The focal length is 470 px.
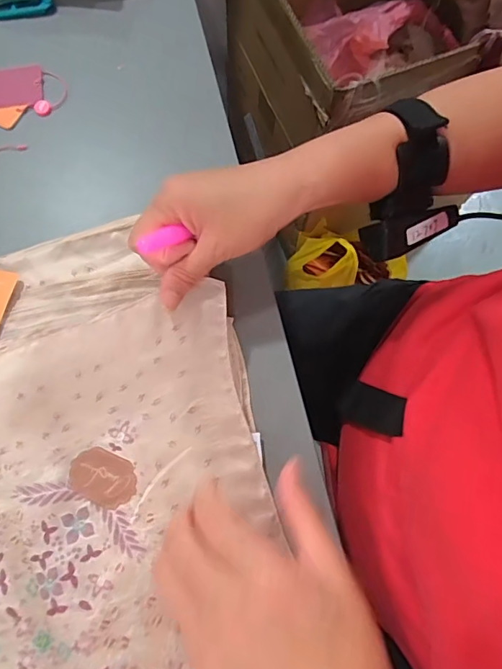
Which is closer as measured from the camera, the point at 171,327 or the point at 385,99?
the point at 171,327

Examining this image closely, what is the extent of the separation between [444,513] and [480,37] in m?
0.59

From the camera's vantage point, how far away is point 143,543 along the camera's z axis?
12.83 inches

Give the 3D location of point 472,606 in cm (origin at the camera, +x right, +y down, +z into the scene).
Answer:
(10.2, 12.5, 24.7)

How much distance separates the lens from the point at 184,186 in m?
0.29

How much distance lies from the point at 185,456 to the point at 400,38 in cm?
85.4

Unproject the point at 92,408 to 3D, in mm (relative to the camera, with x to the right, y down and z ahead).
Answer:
(-114, 51, 337)

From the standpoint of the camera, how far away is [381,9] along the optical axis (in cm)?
80.2

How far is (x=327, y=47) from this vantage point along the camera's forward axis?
84.9 cm

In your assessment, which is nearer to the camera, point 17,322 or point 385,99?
point 17,322

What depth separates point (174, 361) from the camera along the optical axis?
1.127 feet

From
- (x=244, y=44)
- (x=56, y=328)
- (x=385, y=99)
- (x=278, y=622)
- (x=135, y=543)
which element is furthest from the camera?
(x=244, y=44)

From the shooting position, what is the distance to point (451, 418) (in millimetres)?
300

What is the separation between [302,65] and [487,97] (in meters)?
0.37

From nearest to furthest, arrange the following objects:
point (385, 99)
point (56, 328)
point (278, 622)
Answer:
point (278, 622) → point (56, 328) → point (385, 99)

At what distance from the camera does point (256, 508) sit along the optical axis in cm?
34.5

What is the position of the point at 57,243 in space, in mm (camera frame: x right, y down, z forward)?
(-166, -79, 383)

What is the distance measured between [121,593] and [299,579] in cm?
12.7

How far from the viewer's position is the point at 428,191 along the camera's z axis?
1.125 ft

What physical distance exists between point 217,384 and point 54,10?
1.373 ft

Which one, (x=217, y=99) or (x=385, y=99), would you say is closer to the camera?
(x=217, y=99)

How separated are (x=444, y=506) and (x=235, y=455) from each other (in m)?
0.13

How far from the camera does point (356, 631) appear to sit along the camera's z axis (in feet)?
0.82
